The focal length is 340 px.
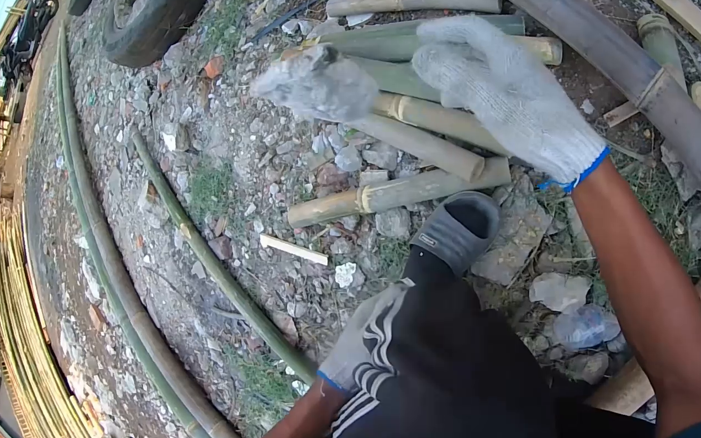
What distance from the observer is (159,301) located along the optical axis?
0.909 metres

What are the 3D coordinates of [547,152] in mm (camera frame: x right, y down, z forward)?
(133, -47, 202)

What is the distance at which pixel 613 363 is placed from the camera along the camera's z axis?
421 millimetres

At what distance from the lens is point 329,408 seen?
0.355 metres

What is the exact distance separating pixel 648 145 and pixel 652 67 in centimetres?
18.5

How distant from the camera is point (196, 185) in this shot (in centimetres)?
80.4

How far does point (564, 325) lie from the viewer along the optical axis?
47.8cm

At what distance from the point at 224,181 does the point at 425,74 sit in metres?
0.672

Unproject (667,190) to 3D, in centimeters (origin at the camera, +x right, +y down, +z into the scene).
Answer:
(52.0, -5.4, 38.0)

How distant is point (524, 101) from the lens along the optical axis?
19.2 cm

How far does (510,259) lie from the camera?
1.653 ft

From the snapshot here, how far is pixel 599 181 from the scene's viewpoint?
0.189 metres

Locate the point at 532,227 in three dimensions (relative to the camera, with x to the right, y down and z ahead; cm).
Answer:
(28.9, 1.3, 48.9)

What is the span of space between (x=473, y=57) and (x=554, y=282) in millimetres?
375

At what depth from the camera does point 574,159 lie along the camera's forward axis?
0.637ft

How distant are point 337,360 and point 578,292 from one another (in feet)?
1.329

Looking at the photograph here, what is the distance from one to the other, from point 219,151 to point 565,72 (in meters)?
0.761
